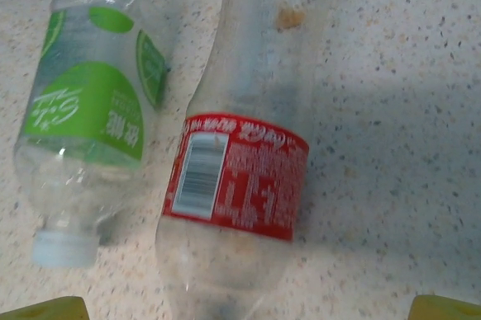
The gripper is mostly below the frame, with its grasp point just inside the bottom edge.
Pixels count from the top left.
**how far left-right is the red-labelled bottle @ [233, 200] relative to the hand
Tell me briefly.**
Approximately 0.005 metres to the left.

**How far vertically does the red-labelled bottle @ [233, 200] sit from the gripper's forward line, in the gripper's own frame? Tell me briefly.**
You need 0.015 metres up.

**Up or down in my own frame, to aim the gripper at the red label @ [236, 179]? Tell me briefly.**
It's up.

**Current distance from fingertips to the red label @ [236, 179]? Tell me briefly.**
Something like 0.052 metres.

